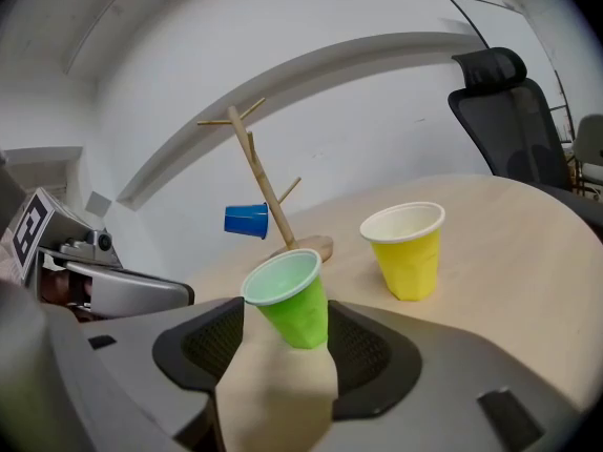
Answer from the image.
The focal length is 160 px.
I'm curious how wide the blue cup located at 242,219 is.
0.055 meters.

What's the camera's distance to the blue cup located at 242,219?
0.270 meters.

how long is the thing, the blue cup located at 242,219
0.077 meters.

From the camera, how far is the green cup located at 282,298?
0.098 meters.

